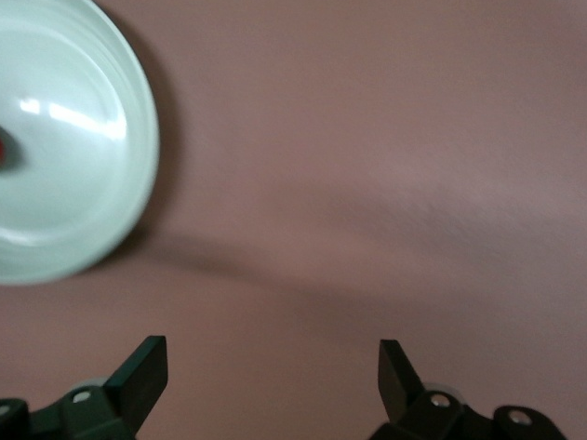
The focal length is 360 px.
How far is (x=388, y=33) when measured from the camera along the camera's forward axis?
0.246 meters

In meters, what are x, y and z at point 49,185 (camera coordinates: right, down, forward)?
(-0.168, -0.024, 0.248)

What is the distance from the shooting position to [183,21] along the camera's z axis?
0.241m

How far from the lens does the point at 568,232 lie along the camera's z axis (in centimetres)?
27.1

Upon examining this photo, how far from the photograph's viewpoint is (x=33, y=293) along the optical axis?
263mm

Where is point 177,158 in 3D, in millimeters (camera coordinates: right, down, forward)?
(-81, -43, 253)

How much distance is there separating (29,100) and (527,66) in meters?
0.344

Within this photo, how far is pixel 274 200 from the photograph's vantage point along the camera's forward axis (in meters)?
0.260

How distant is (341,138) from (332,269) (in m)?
0.096

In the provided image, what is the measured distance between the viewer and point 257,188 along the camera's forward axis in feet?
0.847

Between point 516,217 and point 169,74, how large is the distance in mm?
271

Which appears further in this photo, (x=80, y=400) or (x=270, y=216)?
(x=270, y=216)

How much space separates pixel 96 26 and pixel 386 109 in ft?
0.641

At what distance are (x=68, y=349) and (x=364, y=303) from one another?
0.226 metres

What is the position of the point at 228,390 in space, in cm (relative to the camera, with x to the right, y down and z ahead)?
(-5.1, 13.3, 27.9)

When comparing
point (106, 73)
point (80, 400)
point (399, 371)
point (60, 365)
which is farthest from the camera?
point (60, 365)

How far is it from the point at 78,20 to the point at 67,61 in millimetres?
27

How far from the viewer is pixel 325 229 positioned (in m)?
0.264

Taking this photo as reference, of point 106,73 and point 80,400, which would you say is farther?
point 106,73

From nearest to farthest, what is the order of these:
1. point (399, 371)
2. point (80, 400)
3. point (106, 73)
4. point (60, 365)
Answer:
point (80, 400) → point (399, 371) → point (106, 73) → point (60, 365)

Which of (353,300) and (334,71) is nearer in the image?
(334,71)

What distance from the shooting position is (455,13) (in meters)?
0.246

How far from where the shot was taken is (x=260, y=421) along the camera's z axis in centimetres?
28.4
